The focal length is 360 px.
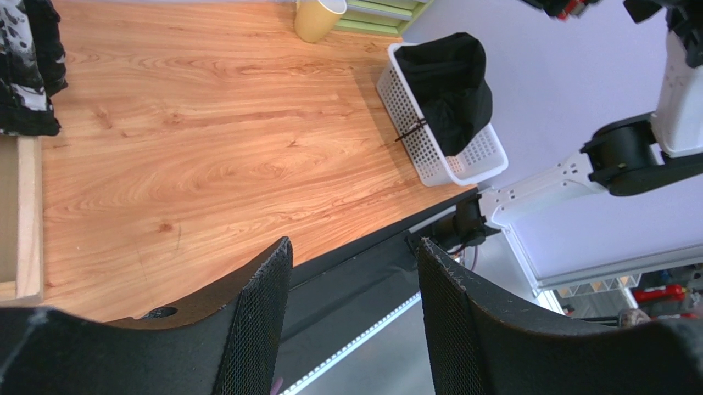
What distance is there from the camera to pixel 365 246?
663 millimetres

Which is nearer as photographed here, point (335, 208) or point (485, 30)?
point (335, 208)

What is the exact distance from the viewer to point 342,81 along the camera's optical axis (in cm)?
79.6

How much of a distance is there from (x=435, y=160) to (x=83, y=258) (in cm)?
62.0

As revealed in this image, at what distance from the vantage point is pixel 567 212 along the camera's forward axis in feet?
2.853

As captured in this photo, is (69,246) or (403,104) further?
(403,104)

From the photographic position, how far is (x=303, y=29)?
0.748m

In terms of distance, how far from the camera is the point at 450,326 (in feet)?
0.321

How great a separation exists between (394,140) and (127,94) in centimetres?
52.5

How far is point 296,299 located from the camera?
0.543 metres

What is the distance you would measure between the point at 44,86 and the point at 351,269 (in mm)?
468

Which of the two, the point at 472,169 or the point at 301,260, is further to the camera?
the point at 472,169

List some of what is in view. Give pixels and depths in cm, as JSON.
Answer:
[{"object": "yellow cup", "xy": [317, 16], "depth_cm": 71.3}, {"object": "plain black trousers", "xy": [449, 90], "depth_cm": 76.9}, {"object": "white basket", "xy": [421, 144], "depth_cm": 78.1}]

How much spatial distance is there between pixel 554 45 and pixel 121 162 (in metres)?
0.875

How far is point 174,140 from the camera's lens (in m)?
0.526

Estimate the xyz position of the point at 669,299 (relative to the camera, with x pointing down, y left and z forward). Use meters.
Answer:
(0.858, -2.732, 3.076)

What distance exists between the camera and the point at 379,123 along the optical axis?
818mm

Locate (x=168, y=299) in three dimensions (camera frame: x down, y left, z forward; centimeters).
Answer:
(12.5, 23.8, 44.8)
